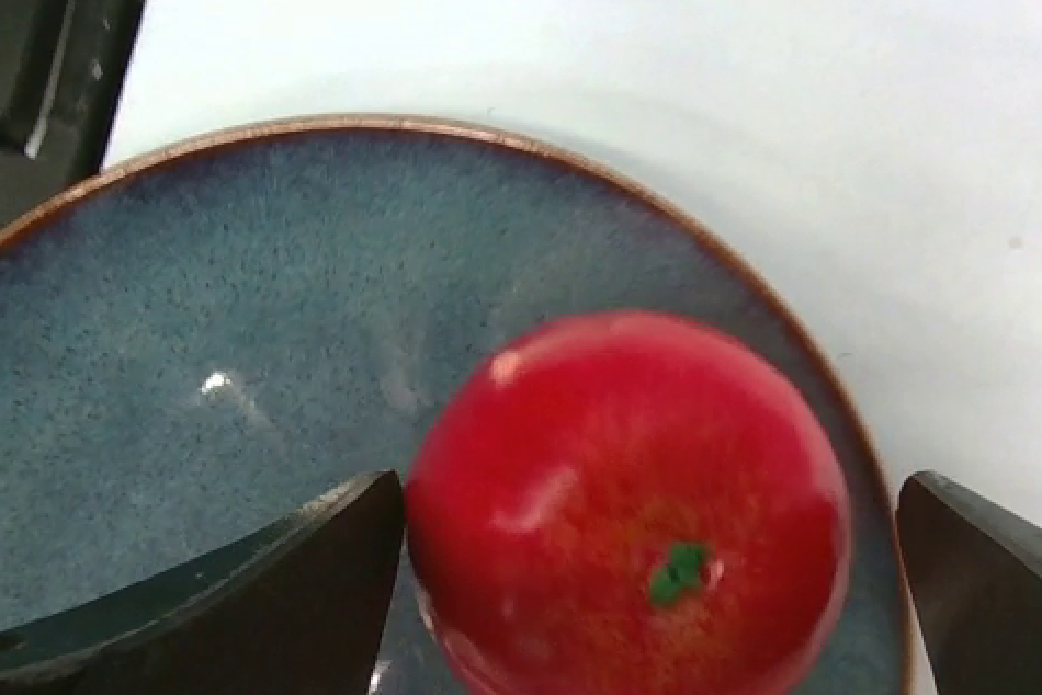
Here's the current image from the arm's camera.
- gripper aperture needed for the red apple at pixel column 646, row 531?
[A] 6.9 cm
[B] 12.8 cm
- A
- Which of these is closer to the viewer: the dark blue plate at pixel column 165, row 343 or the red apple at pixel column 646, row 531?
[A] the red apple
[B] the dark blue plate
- A
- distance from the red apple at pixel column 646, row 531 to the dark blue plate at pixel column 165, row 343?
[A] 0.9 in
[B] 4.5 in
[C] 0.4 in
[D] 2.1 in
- B
